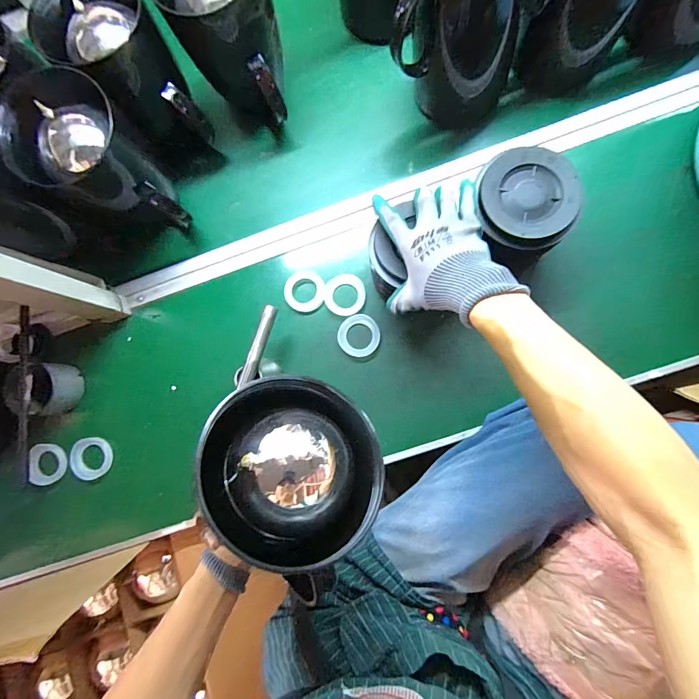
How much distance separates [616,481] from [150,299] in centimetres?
60.0

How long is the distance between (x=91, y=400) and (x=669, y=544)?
2.205 feet

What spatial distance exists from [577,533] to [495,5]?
576 mm

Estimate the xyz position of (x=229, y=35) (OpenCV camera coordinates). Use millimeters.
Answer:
(-141, -369, 424)

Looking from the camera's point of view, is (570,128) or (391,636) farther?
(570,128)

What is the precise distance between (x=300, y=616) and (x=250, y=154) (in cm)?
62.8

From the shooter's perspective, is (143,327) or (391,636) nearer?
(391,636)

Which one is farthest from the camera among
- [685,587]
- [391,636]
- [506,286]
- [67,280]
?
[67,280]

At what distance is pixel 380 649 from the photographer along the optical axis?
354 millimetres

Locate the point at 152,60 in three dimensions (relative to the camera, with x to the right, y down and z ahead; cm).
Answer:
(-25.1, -36.8, 45.9)

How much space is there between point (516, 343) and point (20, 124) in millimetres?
579

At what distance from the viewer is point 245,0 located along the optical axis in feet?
1.318

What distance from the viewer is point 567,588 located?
14.67 inches

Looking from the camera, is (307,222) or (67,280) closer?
(67,280)

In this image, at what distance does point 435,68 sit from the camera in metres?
0.458

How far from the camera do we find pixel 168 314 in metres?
0.564

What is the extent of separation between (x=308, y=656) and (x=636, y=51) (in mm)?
878

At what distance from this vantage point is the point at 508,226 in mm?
408

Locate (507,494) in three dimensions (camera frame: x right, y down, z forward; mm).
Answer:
(159, 146, 362)

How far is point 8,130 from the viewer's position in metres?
0.393

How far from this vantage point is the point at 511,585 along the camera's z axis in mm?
431

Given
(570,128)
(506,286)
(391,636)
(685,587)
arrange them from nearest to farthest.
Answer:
(685,587) → (506,286) → (391,636) → (570,128)

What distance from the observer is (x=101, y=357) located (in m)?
0.553
